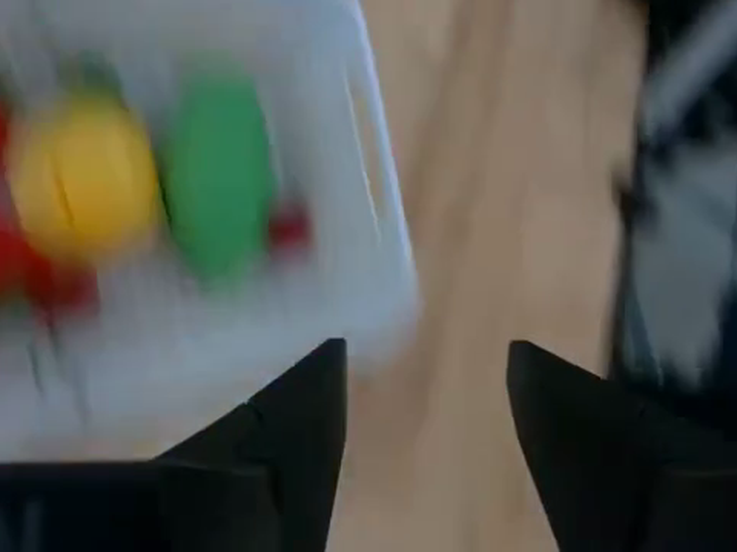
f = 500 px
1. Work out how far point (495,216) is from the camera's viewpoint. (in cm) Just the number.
34.2
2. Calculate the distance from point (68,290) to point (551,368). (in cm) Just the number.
18.9
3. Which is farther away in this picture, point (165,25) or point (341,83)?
point (341,83)
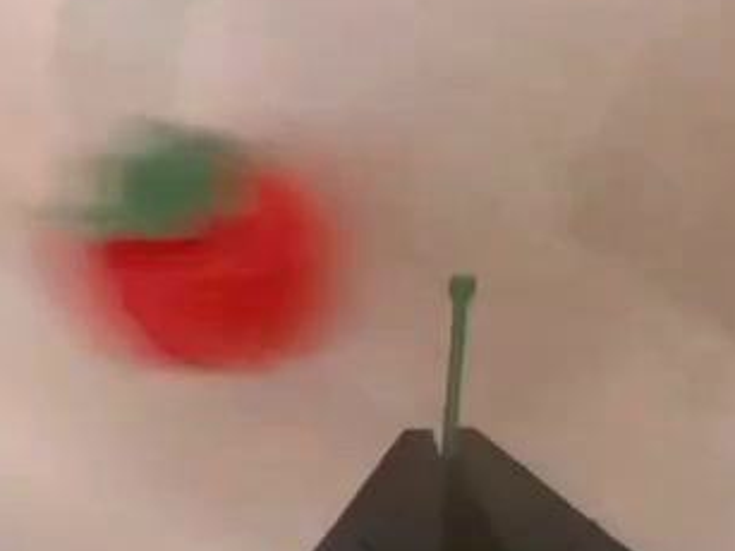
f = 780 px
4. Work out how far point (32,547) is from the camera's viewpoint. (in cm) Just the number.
18.4
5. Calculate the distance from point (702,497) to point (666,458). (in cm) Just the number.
1.1
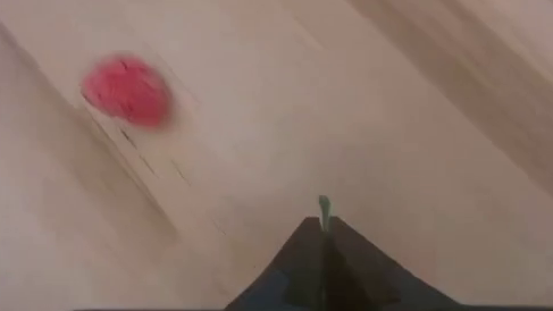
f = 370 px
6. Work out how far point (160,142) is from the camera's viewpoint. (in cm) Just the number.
16.0
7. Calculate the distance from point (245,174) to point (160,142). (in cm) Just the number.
4.0
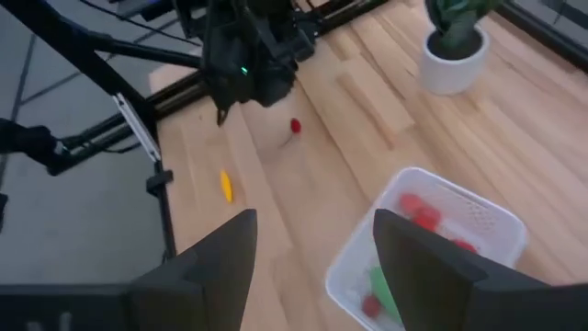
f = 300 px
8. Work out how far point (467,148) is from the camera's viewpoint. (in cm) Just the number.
46.2
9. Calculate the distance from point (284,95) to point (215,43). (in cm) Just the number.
12.6
